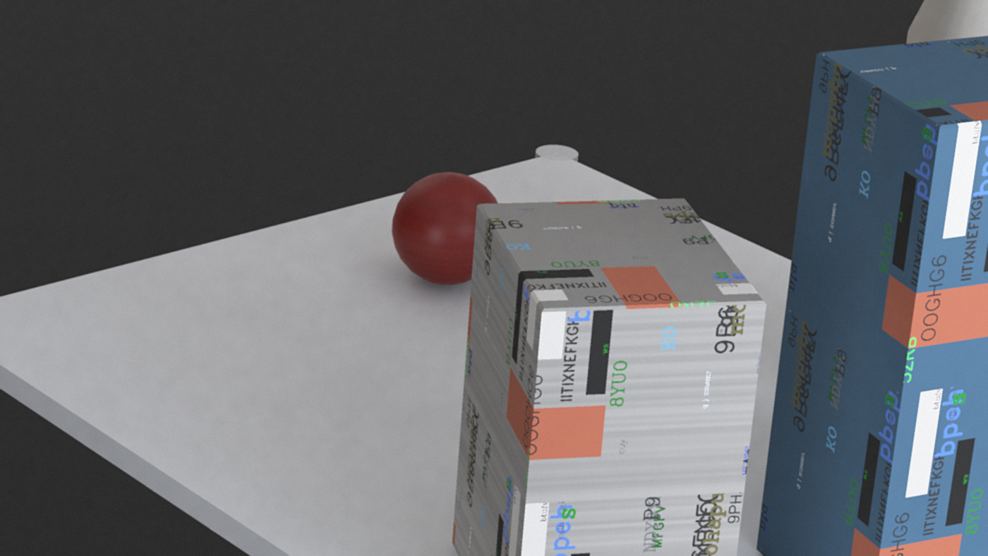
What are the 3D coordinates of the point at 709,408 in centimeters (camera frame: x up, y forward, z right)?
(-3.7, 82.6, 6.2)

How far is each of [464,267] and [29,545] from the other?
107.9 cm

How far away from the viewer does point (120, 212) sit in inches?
105.45

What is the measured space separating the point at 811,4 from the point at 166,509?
1478 mm

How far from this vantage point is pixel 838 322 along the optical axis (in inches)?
34.07

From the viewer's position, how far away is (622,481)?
829 mm

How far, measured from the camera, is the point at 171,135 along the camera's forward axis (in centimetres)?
286.7

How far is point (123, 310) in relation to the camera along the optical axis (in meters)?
1.06

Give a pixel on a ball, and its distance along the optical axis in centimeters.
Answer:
(440, 226), 107.7 centimeters

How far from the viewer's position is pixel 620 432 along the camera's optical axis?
0.82m

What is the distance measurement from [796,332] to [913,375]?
5.8 centimetres

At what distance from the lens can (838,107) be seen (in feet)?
2.79

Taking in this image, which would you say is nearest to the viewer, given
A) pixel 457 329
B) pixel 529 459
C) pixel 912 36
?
pixel 529 459

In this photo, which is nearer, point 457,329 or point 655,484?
point 655,484

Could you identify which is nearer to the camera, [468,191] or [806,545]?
[806,545]

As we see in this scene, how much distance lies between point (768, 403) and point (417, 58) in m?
2.13

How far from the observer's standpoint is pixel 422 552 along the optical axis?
0.91m

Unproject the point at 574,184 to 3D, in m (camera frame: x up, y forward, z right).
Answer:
(0.039, 1.208, 0.034)
